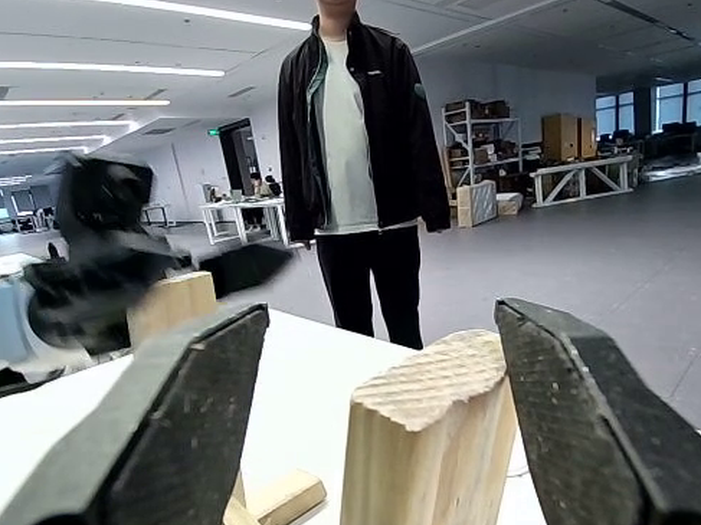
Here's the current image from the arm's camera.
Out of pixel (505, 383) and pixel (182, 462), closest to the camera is pixel (182, 462).
